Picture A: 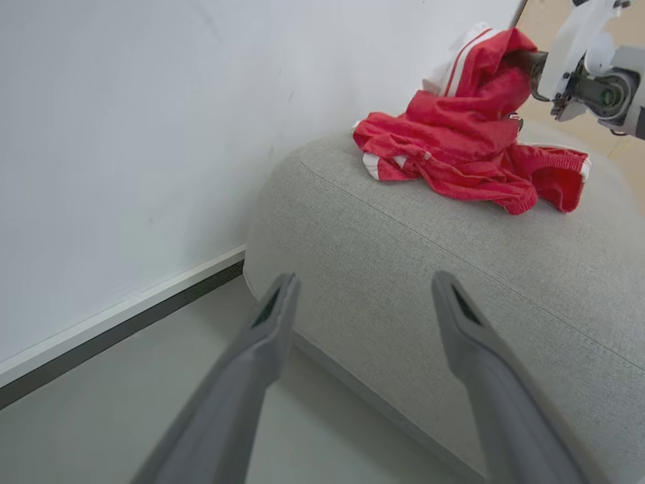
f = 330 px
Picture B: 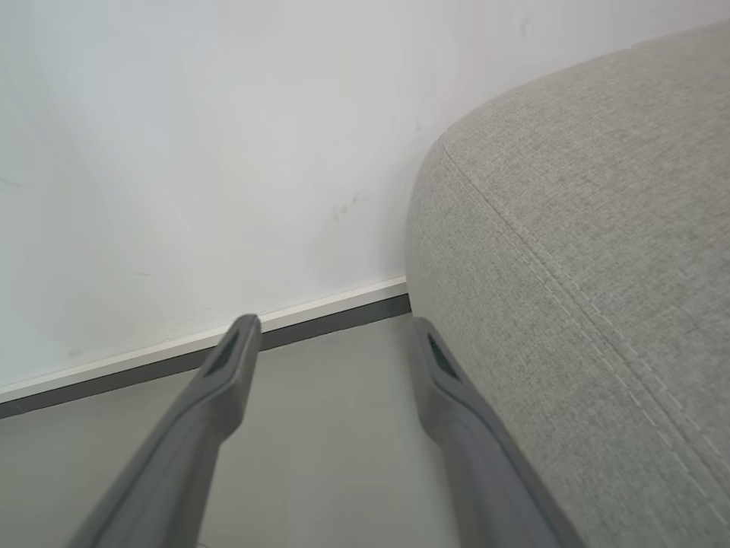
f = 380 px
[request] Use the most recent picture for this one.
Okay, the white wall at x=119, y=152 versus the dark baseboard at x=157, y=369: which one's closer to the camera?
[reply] the white wall
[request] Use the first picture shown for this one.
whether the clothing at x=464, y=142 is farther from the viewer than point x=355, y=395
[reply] no
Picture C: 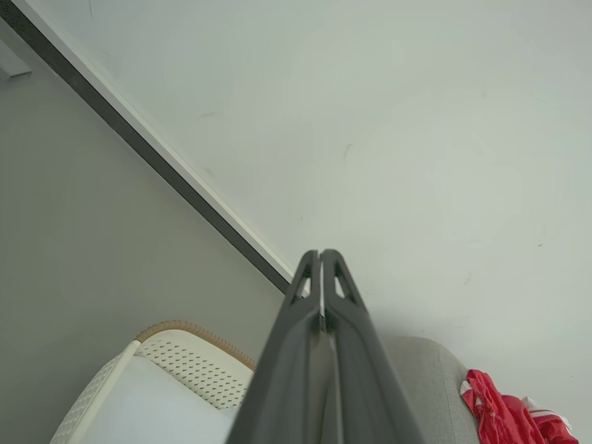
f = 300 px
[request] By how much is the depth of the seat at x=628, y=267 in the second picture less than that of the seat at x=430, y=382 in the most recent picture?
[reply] 0.434m
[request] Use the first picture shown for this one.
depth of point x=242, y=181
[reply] 0.571m
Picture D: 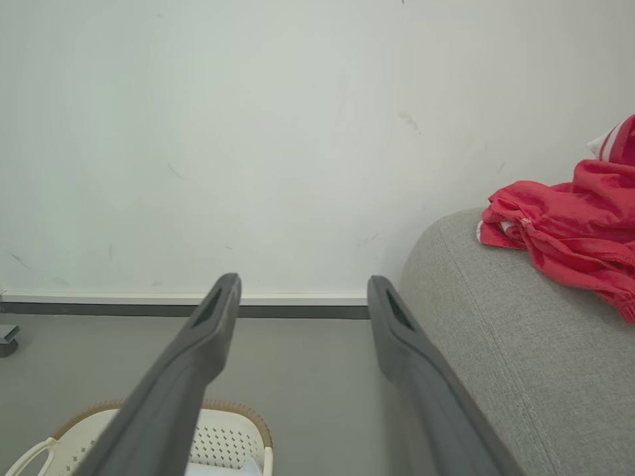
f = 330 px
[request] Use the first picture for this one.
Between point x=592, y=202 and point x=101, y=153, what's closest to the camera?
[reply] point x=101, y=153
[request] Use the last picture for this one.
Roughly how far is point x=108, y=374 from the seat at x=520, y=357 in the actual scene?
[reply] 0.758m
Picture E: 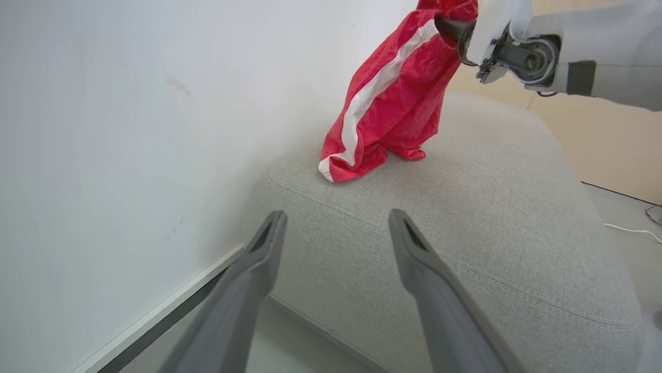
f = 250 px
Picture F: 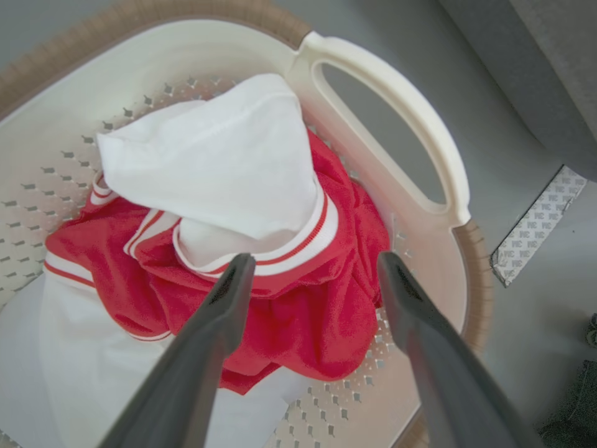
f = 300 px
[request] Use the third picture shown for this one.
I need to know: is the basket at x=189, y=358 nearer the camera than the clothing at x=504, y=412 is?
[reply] yes
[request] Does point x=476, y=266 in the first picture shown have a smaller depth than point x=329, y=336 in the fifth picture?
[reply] yes
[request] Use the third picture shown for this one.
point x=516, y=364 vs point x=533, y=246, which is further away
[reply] point x=516, y=364
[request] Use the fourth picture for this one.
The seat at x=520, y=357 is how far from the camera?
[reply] 0.244m
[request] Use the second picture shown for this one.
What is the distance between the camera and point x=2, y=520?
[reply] 0.438m
